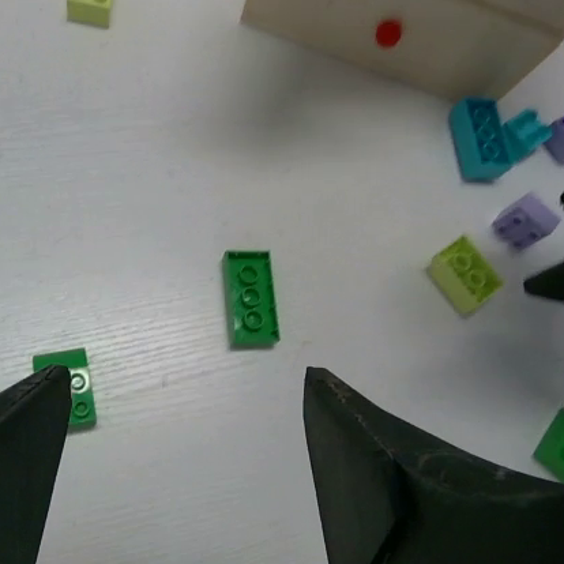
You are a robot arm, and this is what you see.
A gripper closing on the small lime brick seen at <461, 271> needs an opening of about 1.5 inches.
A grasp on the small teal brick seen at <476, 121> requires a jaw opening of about 1.6 inches.
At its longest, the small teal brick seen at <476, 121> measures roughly 2.8 inches.
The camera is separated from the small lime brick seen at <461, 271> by 15.2 inches.
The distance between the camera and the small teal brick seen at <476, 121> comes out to 17.1 inches.
